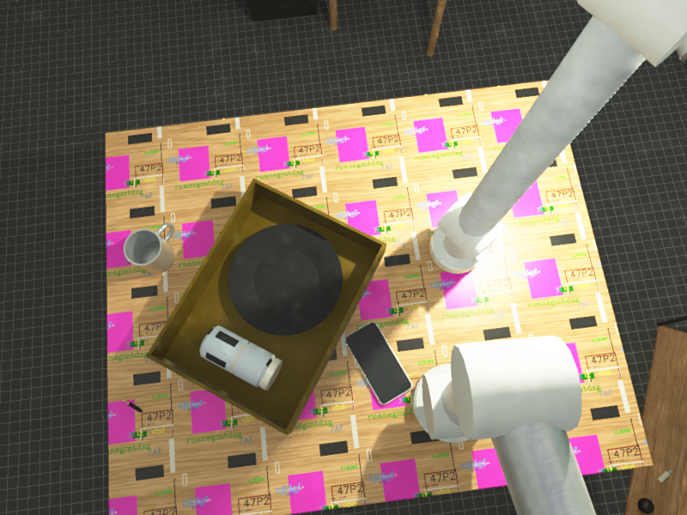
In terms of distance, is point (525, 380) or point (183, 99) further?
point (183, 99)

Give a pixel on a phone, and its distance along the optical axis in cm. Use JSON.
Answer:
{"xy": [378, 363], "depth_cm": 103.2}

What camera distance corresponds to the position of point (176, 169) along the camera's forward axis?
1152 millimetres

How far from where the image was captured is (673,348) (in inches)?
66.23

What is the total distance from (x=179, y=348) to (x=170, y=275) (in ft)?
0.502

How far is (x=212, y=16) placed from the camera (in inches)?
80.06

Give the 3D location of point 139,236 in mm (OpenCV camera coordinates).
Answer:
(-409, -42, 1056)

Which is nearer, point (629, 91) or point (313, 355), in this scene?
point (313, 355)

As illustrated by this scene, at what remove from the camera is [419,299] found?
1071 millimetres

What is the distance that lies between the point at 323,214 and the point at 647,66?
1.605 m

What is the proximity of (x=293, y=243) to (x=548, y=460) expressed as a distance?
2.180 feet

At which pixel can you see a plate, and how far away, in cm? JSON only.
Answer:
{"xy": [285, 279], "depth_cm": 107.9}

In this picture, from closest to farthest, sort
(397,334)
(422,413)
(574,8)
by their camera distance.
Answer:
(422,413)
(397,334)
(574,8)

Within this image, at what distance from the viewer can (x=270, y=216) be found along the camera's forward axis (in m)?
1.118

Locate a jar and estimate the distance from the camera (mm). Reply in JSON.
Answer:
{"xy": [240, 357], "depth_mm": 976}

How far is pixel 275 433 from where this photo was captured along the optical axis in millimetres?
1008

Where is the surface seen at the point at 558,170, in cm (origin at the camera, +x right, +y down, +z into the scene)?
(46.5, -18.9, 114.0)

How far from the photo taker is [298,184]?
1139 mm

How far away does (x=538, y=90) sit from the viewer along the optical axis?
1.190 meters

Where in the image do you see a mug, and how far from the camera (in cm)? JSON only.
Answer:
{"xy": [148, 248], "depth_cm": 110.2}

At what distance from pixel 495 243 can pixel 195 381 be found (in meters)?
0.657
